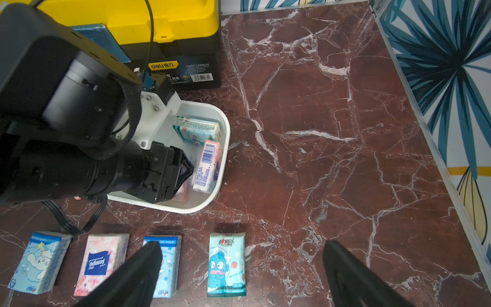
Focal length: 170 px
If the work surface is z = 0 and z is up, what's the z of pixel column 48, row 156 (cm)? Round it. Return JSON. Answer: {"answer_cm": 20}
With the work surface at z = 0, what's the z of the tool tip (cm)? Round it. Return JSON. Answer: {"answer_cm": 20}
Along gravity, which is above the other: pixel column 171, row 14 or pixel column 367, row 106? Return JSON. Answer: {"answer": "pixel column 171, row 14"}
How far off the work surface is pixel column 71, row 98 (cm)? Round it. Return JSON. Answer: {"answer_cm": 22}
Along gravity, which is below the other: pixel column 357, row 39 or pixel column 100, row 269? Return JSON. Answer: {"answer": "pixel column 357, row 39"}
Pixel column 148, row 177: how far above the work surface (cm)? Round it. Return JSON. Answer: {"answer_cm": 11}
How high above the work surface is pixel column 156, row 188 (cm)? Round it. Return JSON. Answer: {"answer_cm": 11}
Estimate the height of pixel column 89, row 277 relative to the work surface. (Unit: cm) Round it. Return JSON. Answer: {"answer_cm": 3}
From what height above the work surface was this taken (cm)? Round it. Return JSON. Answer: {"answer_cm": 31}
